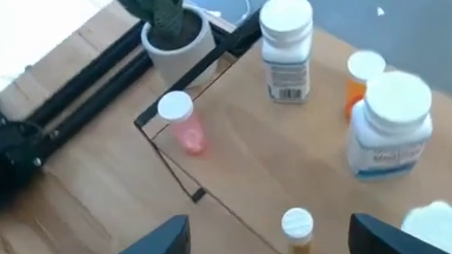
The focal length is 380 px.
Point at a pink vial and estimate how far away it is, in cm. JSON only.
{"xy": [175, 104], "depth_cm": 28.7}
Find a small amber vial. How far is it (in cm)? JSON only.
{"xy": [298, 218], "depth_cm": 22.2}
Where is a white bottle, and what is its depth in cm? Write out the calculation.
Pixel: (287, 9)
Endpoints: (263, 48), (310, 48)
Apparent size = 310 - 263 = 47 px
True size: about 3.6 cm
Distance from the camera = focal length * true size / apparent size = 380 * 3.6 / 47 = 29.1 cm
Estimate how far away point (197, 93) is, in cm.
37.7
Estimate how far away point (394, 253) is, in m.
0.08
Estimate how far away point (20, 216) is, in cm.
51.3
